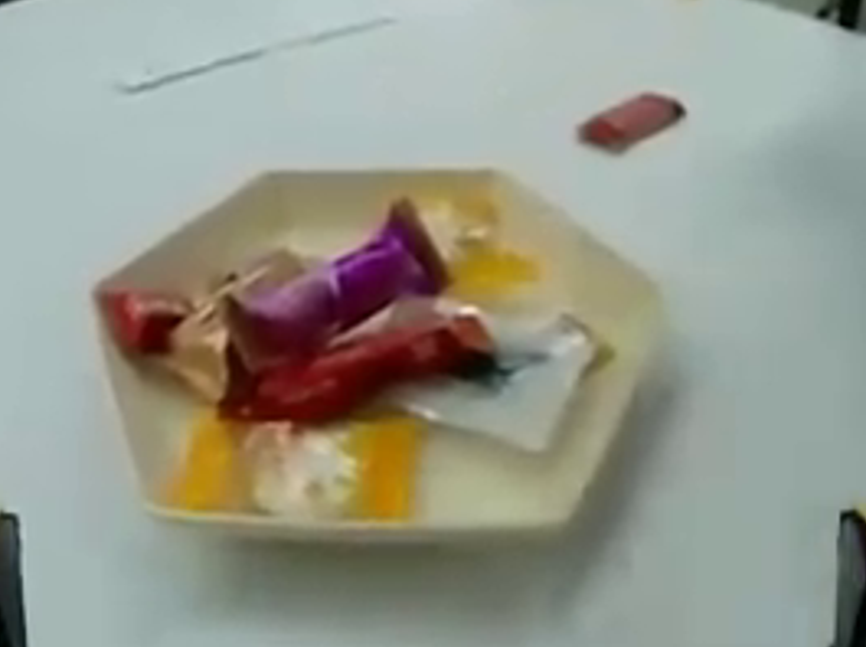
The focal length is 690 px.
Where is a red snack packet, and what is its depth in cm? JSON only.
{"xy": [315, 390], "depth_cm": 22.0}
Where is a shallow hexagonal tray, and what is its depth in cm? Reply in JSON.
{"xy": [482, 488], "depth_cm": 20.7}
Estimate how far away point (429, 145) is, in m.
0.434
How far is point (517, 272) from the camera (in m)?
0.287
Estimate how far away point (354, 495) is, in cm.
19.1
